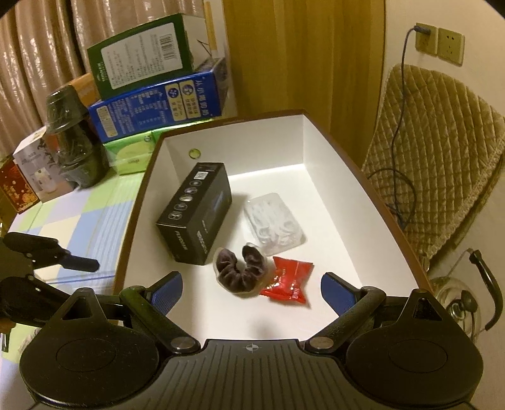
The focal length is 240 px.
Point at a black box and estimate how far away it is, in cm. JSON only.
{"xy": [190, 222], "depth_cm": 26.2}
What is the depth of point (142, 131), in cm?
42.3
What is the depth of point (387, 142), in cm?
60.6
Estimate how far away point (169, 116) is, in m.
0.405
